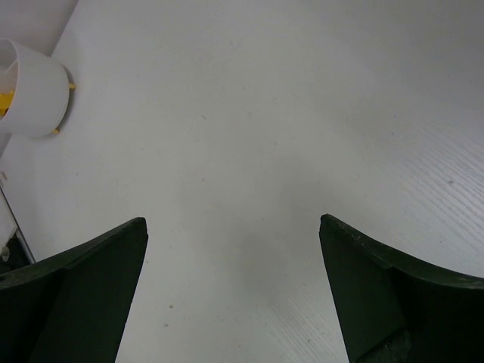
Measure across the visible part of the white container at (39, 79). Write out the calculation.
True size ~ 14.1 cm
Edge pixels: (34, 51), (34, 136)
Apparent size = 136 - 51 = 85 px
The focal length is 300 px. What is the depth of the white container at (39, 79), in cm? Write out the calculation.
Distance from the camera = focal length * true size / apparent size = 300 * 14.1 / 85 = 49.8 cm
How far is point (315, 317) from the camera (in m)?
0.301
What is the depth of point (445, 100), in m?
0.262
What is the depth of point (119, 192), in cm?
45.5
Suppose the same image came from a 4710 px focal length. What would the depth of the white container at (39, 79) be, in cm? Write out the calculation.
Distance from the camera = focal length * true size / apparent size = 4710 * 14.1 / 85 = 781.3 cm
